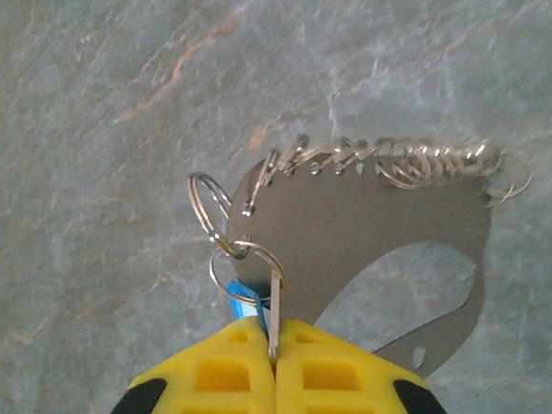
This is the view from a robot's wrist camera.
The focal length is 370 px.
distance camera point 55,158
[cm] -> around 43.8 centimetres
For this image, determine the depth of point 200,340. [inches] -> around 11.5 inches
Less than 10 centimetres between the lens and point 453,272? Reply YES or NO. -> NO
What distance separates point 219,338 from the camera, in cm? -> around 8.0 centimetres
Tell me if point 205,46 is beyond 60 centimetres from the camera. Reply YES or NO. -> NO
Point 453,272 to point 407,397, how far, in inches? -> around 5.9 inches
